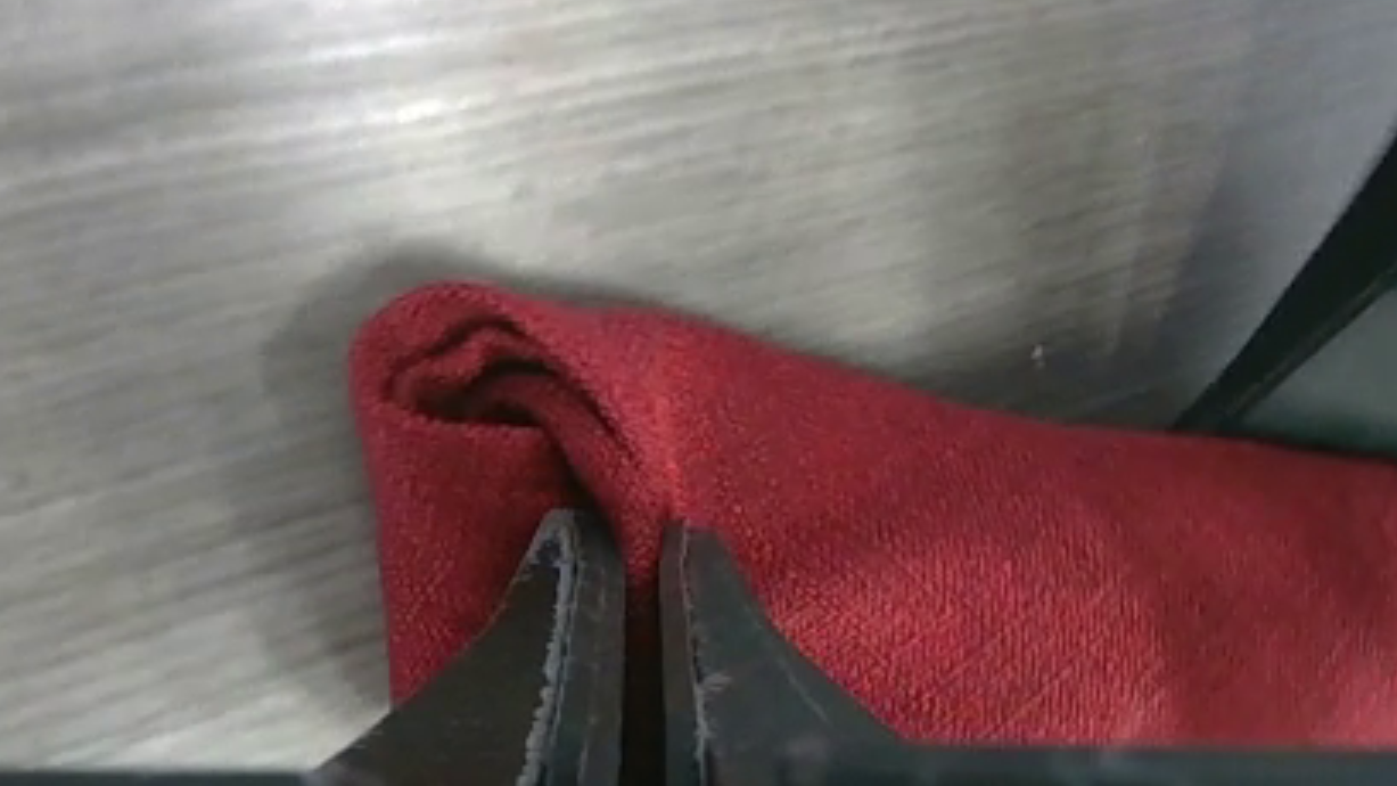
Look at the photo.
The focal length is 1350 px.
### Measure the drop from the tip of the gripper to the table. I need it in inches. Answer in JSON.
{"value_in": 0.8}

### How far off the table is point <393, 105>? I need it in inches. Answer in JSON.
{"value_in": 0.0}

